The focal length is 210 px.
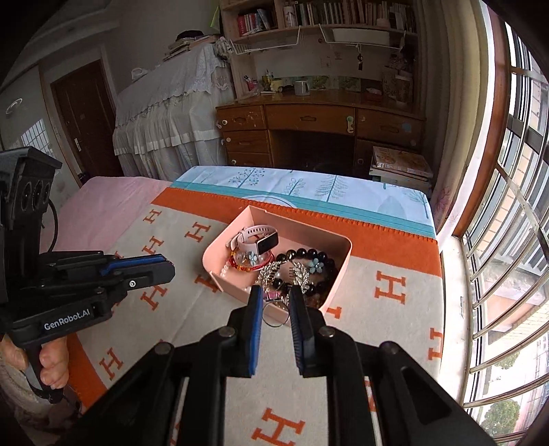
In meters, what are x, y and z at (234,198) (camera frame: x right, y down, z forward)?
(-0.087, -0.081, 0.442)

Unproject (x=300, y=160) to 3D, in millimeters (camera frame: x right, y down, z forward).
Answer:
(174, -533, 1409)

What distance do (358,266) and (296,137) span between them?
4.033ft

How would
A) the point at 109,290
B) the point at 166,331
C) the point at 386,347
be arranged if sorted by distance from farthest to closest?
the point at 166,331 → the point at 109,290 → the point at 386,347

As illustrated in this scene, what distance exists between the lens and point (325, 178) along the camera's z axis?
1.507ft

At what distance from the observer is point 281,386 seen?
7.44 inches

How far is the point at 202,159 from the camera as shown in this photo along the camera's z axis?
1322mm

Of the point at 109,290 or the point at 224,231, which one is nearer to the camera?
the point at 109,290

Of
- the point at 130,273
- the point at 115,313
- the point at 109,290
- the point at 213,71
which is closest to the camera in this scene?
the point at 109,290

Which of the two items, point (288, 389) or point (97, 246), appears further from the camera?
point (97, 246)

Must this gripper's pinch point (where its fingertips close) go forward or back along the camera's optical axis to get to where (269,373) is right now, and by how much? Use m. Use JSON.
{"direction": "forward", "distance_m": 0.073}

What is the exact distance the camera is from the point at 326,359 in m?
0.068

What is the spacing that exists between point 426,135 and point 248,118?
96.8cm

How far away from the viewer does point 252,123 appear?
3.583ft

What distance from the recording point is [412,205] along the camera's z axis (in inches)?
14.23

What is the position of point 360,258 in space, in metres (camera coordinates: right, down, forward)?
(0.128, 0.033, 0.294)

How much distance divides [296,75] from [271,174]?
4.085 feet

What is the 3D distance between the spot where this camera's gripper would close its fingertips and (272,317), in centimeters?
13.5

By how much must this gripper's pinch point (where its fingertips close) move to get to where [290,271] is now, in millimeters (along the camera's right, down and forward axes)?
(18, 9, 138)

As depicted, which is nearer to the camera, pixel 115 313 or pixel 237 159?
pixel 115 313

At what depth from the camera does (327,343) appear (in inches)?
2.85

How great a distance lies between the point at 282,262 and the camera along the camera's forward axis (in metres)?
0.284

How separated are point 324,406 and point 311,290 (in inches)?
5.63

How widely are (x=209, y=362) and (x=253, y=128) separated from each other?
4.136ft

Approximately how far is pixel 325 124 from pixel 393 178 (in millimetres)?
465

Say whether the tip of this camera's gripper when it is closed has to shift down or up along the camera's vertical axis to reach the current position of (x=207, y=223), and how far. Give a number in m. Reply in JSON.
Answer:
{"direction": "up", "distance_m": 0.062}

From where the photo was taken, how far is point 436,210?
539 mm
